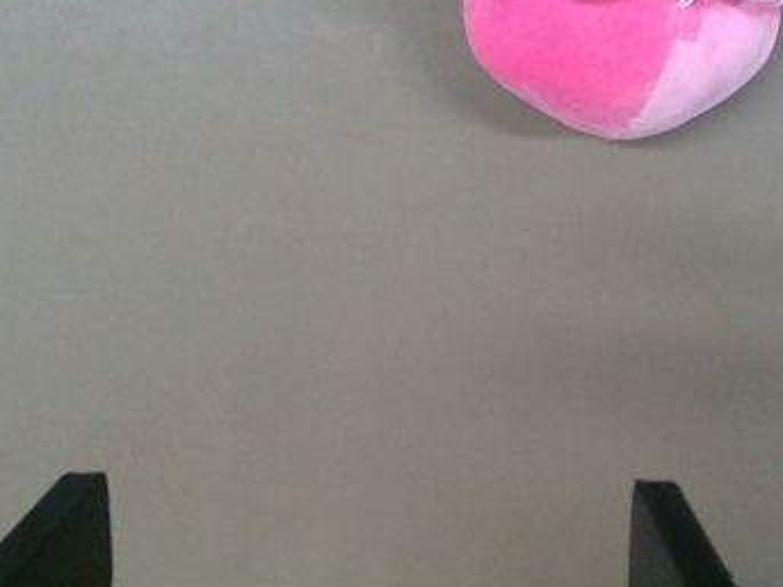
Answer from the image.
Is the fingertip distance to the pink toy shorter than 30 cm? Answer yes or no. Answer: No
